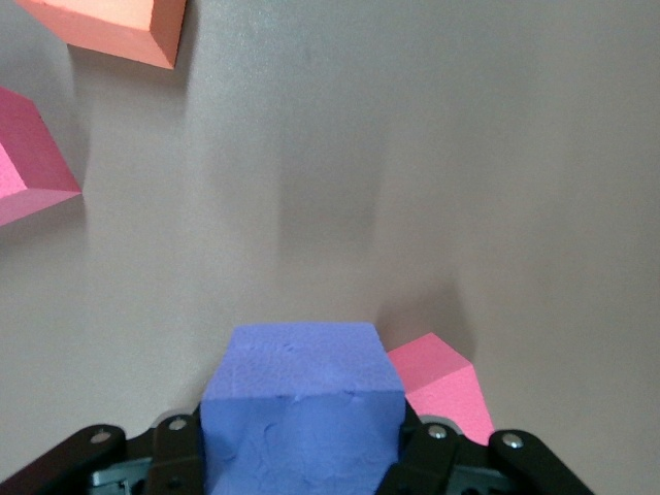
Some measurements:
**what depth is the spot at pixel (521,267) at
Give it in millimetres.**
Roughly 301 millimetres.

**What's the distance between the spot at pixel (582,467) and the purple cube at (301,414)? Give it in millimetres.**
That's roughly 342 millimetres.

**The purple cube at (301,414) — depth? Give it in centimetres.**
About 11.0 centimetres.

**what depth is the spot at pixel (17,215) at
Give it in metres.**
Roughly 0.231 metres.

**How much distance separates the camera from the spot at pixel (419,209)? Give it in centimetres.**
About 28.3 centimetres.

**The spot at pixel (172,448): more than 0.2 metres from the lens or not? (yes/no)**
no

